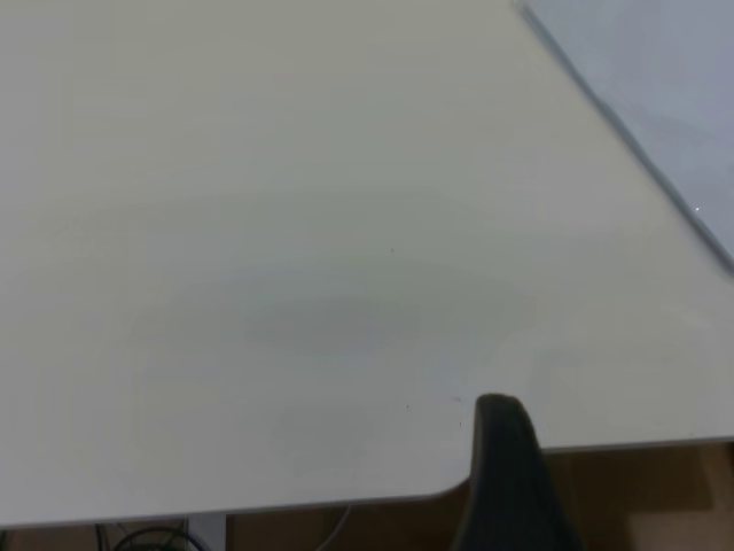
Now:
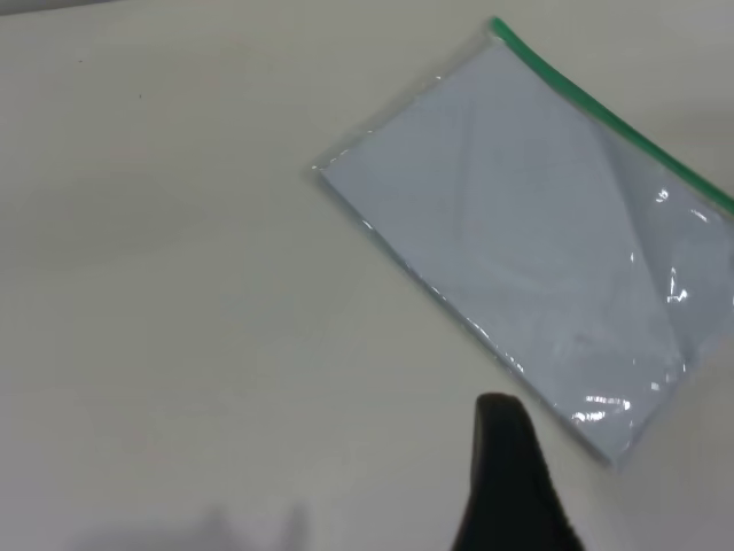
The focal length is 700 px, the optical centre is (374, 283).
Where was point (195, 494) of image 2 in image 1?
[361, 201]
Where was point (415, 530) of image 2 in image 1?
[538, 268]
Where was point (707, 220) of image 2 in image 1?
out of view
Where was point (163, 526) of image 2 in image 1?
[333, 216]
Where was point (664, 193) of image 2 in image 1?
out of view
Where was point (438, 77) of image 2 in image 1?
out of view
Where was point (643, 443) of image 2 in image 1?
out of view
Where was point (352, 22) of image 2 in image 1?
out of view
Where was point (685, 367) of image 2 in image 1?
out of view
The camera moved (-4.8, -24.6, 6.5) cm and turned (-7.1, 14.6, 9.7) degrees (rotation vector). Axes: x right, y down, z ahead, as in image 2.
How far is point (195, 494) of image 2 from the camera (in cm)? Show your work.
Match in image 1: (361, 201)
Lens distortion: small
Without the rotation = (361, 201) rotated by (7.1, -14.6, -9.7) degrees = (153, 125)
Shift in y = 125 − 494 = -369 px
Pixels from centre = 125 − 283 = -158 px
Depth = (focal length × move down − pixels from centre × move ahead) ÷ shift = (700 × (-24.6) − (-158) × 6.5) ÷ (-369) = (-17220 − (-1027)) ÷ (-369) = -16193 ÷ (-369) = 43.9 cm
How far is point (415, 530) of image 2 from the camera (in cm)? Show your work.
Match in image 1: (538, 268)
Lens distortion: small
Without the rotation = (538, 268) rotated by (7.1, -14.6, -9.7) degrees = (346, 170)
Shift in y = 170 − 530 = -360 px
Pixels from centre = 170 − 283 = -113 px
Depth = (focal length × move down − pixels from centre × move ahead) ÷ shift = (700 × (-24.6) − (-113) × 6.5) ÷ (-360) = (-17220 − (-734.5)) ÷ (-360) = -16485.5 ÷ (-360) = 45.8 cm
